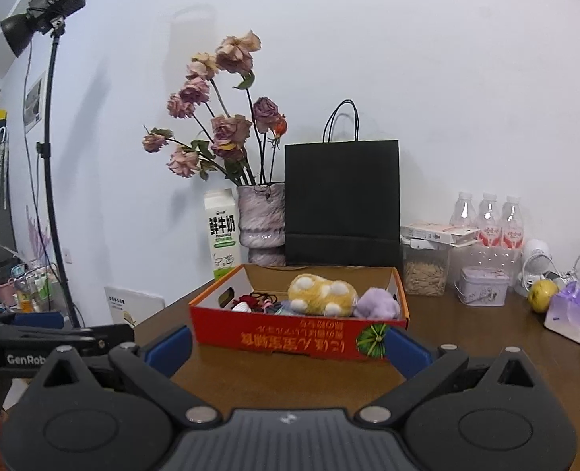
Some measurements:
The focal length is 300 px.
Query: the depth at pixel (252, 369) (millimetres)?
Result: Around 379 millimetres.
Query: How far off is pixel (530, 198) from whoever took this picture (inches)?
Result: Around 20.9 inches.
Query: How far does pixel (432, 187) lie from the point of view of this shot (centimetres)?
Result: Around 62.8 centimetres.
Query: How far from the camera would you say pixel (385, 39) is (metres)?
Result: Around 0.584 metres.
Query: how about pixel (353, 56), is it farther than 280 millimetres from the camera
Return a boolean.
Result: True
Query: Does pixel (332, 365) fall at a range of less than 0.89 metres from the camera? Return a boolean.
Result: True
